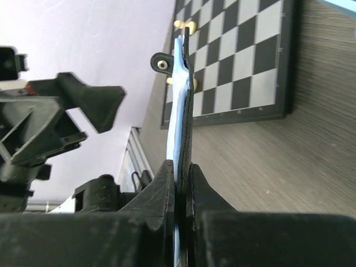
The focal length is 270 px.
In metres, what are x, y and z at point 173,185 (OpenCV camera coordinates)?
(-0.002, 0.021, 0.105)

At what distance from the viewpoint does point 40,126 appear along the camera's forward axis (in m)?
0.248

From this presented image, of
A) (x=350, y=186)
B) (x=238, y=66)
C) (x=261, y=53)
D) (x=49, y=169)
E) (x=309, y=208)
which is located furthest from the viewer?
(x=49, y=169)

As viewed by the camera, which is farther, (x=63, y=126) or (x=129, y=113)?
(x=129, y=113)

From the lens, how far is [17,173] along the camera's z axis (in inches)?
13.85

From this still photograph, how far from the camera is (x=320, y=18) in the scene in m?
0.239

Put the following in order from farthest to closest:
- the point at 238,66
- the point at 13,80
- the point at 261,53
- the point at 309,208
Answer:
the point at 13,80
the point at 238,66
the point at 261,53
the point at 309,208

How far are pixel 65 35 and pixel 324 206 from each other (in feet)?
2.068

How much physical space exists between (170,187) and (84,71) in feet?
2.096

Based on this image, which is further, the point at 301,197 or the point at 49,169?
the point at 49,169

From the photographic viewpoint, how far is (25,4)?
22.66 inches

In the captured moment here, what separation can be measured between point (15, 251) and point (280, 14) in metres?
0.289

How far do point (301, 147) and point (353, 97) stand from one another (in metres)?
0.061

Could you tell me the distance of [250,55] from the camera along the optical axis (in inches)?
11.60

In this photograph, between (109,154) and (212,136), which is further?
(109,154)

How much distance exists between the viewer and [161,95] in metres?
0.600

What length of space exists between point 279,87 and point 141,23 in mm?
509

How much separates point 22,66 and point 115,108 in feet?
0.470

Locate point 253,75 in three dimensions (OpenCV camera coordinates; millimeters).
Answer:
(82, -63, 286)

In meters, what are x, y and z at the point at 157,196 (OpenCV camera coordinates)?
(-0.007, 0.022, 0.093)

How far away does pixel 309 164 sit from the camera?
0.754 feet

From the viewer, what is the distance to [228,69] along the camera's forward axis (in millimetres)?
330

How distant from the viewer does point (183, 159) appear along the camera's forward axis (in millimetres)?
114
